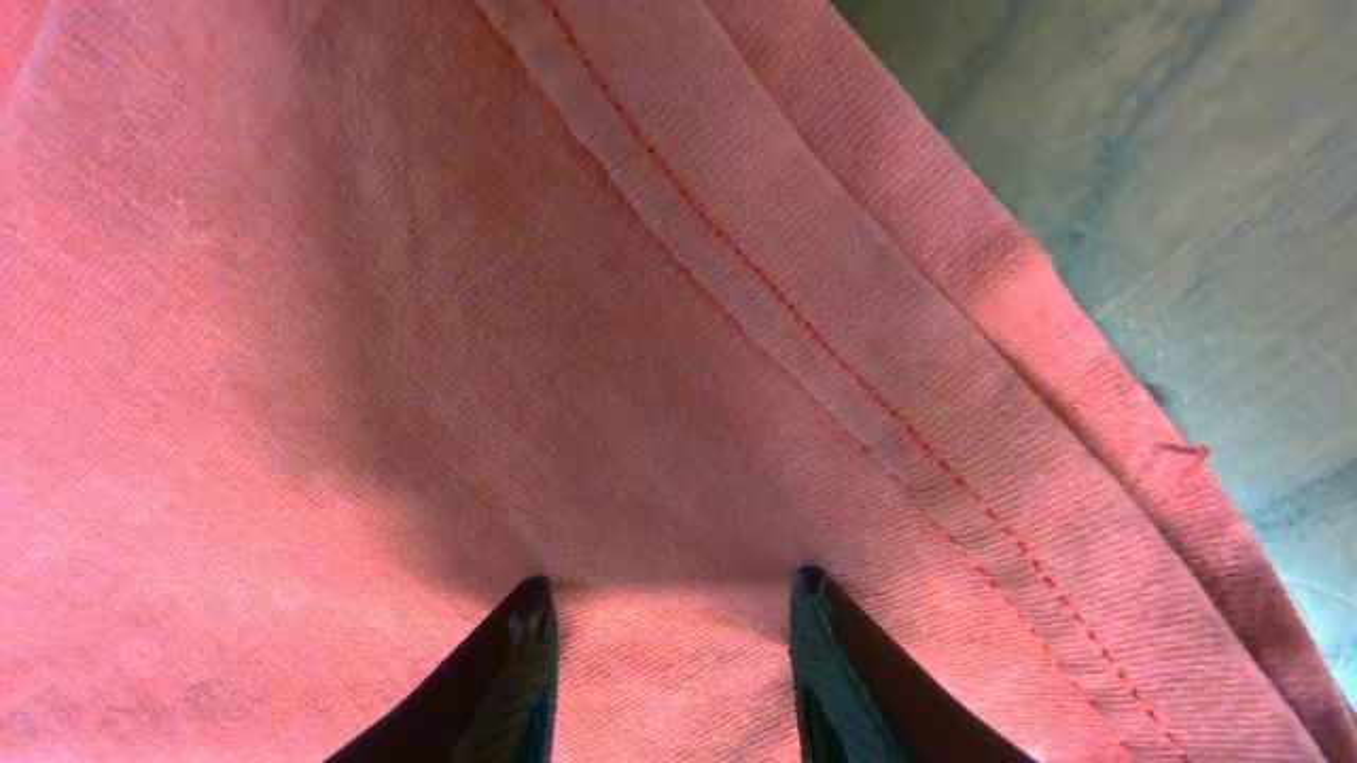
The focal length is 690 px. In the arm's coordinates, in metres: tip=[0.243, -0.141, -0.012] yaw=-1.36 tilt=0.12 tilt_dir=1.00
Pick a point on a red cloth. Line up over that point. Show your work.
Red cloth: at (516, 287)
Going straight down, the gripper lands at: (670, 631)
Error right in the image ≈ -0.018 m
Error up in the image ≈ 0.048 m
Image right, in the arm's axes = (cos(yaw), sin(yaw)) = (cos(-1.36), sin(-1.36)) = (0.209, -0.978)
Image up, in the arm's axes = (-sin(yaw), cos(yaw)) = (0.978, 0.209)
Move = error right × image right + error up × image up = -0.018 × (0.209, -0.978) + 0.048 × (0.978, 0.209) = (0.043, 0.028) m
Goal = tip + move = (0.243, -0.141) + (0.043, 0.028) = (0.286, -0.113) m
Length of the move = √(0.043² + 0.028²) = 0.051 m
Lined up already (within 0.02 m)? 0.051 ≥ 0.02, so no
